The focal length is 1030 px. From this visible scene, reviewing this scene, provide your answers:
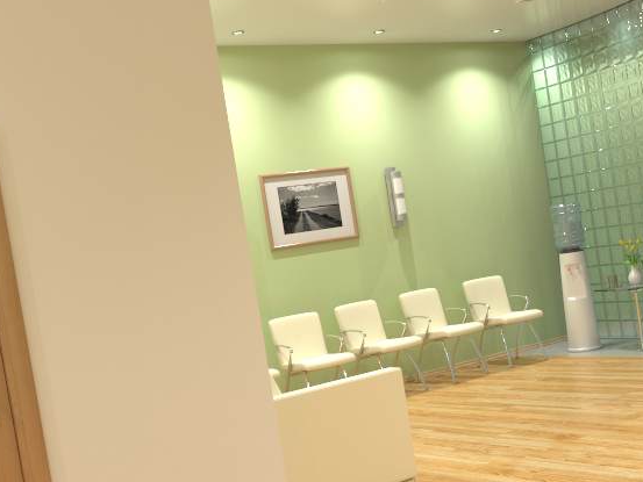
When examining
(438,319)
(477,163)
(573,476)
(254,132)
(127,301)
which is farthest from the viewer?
(477,163)

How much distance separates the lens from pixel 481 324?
9.78 m

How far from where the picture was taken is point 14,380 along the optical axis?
3985 mm

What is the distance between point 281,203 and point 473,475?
4.20m

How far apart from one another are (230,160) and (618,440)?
314 centimetres

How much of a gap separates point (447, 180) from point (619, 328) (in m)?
2.42

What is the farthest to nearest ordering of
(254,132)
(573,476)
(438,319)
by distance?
(438,319) > (254,132) > (573,476)

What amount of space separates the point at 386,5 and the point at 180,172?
4661 millimetres

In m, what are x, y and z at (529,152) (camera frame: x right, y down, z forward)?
(2.29, -0.97, 11.31)

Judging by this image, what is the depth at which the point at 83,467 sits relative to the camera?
4.11 metres

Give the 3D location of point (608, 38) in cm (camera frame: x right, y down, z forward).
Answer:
(289, -203, 1037)

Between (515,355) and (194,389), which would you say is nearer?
(194,389)

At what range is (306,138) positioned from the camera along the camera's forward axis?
9734 mm

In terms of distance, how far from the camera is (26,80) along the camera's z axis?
13.6 feet

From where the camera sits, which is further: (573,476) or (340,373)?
(340,373)

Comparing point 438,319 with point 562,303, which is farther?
point 562,303

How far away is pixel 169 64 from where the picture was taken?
176 inches

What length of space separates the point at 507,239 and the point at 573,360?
1.77 metres

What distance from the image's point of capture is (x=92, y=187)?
424 cm

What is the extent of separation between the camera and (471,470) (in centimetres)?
603

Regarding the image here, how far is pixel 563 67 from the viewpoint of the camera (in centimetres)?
1101

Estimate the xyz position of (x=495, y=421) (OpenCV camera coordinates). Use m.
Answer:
(1.27, 1.31, 7.41)

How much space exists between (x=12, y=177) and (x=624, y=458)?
3.67m
